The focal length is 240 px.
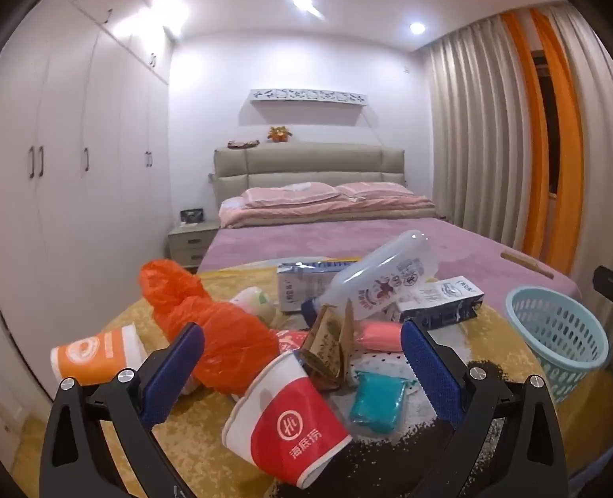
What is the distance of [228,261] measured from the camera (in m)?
1.004

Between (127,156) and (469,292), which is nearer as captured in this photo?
(469,292)

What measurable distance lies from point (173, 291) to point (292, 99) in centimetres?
234.0

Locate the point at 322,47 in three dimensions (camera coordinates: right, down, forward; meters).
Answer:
(0.180, -2.132, 1.926)

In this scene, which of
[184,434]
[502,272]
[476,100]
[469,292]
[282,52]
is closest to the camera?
[184,434]

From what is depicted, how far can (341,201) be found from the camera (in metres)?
1.698

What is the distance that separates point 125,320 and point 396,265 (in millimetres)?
373

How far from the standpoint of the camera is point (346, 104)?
2.182 metres

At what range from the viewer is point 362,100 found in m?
2.123

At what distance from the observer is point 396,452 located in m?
0.124

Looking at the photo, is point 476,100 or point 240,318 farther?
point 476,100

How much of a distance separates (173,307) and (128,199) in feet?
5.251

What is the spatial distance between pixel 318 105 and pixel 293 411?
8.313ft

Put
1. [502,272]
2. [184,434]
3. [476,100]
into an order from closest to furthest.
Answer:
[184,434] < [502,272] < [476,100]

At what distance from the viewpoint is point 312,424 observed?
0.365ft

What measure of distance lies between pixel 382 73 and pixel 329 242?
2.255 metres

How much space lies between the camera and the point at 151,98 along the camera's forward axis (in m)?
1.432

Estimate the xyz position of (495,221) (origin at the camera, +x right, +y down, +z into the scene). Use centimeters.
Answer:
(165.1, -25.7, 165.4)

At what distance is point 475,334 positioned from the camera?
23.3 cm

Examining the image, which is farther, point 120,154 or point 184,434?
point 120,154

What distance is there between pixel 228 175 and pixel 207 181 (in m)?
0.291

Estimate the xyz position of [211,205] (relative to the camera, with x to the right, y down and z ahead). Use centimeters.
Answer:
(-92.5, -43.2, 223.9)

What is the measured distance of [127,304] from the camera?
1.185 metres
